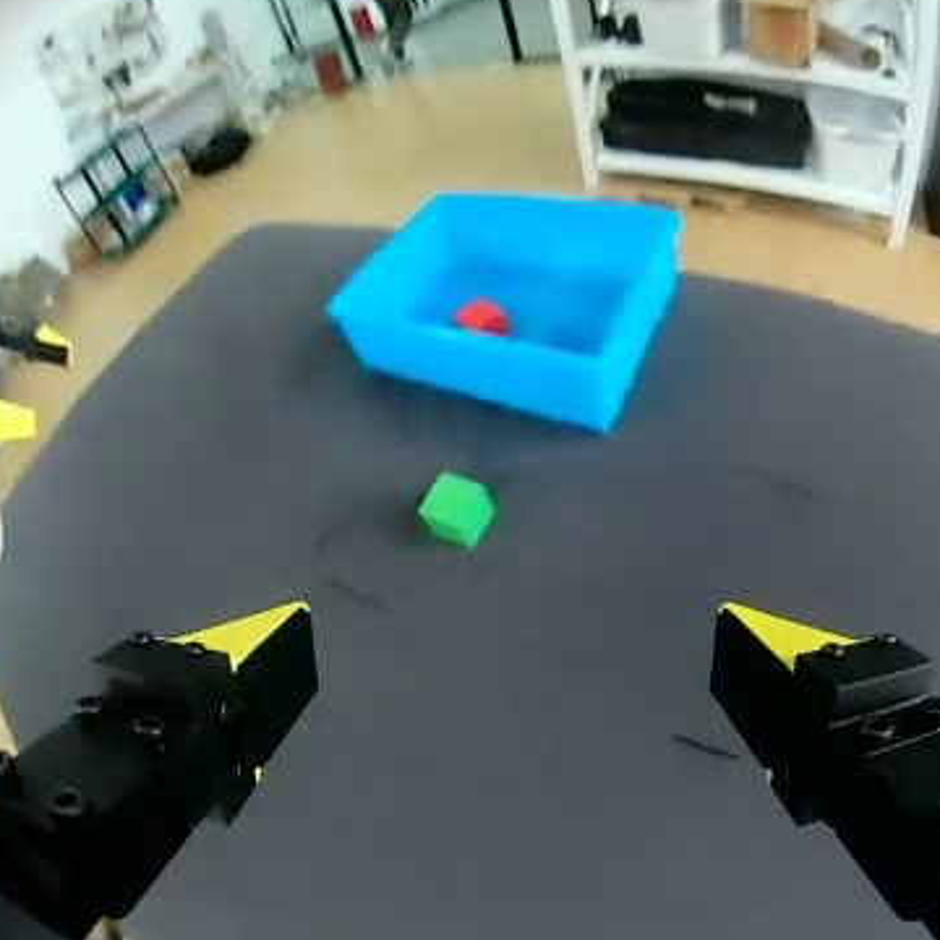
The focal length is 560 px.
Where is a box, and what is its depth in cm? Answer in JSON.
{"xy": [486, 369], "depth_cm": 36.8}
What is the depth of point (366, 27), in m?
3.240
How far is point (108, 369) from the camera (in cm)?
54.9
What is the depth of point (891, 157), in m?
1.290
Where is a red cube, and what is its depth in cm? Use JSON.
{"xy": [486, 314], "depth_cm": 40.9}
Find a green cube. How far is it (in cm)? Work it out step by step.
Position in the image: (453, 507)
Endpoints: (424, 492), (489, 525)
Span in pixels = √((489 − 424)² + (525 − 492)²) = 73 px
Actual span ≈ 4.4 cm
Depth = focal length × actual span / span in pixels = 560 × 4.4 / 73 = 33.8 cm
